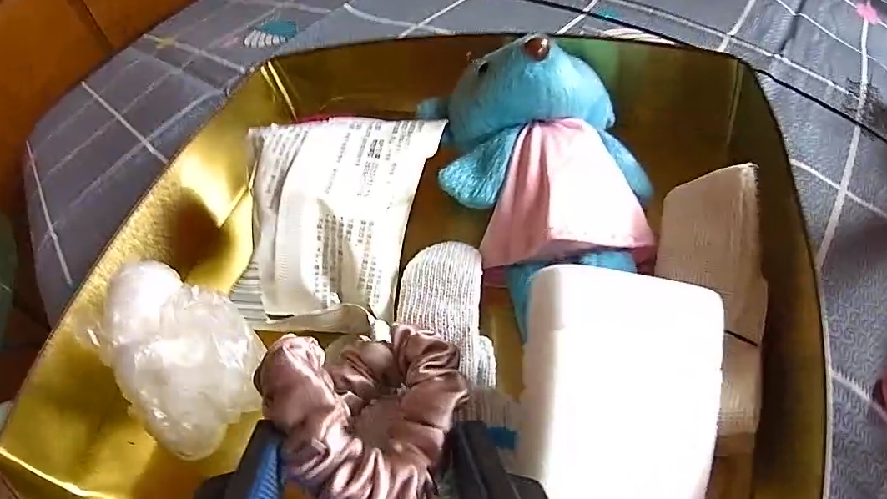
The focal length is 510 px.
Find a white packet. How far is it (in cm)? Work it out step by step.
Location: (340, 215)
Edges: (253, 221), (406, 227)
Size in the image = sqrt((406 - 253)^2 + (227 - 221)^2) = 153 px
Actual size: about 5.9 cm
Distance from the camera = focal length * actual size / size in the image = 510 * 5.9 / 153 = 19.7 cm
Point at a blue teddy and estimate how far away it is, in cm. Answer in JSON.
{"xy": [530, 132], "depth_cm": 18.5}
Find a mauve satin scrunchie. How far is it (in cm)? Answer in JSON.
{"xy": [373, 424], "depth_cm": 12.7}
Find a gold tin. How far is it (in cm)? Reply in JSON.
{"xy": [788, 215], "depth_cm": 12.8}
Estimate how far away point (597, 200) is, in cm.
17.1
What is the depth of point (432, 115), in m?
0.21
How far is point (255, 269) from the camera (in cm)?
19.3
